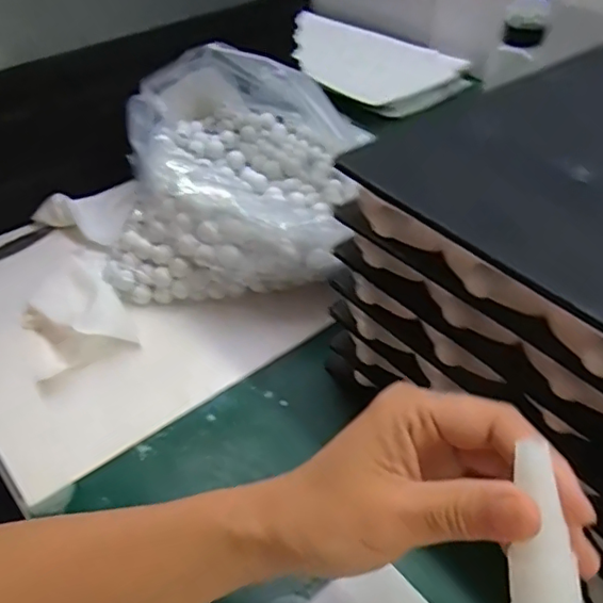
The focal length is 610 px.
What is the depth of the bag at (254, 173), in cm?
51.4
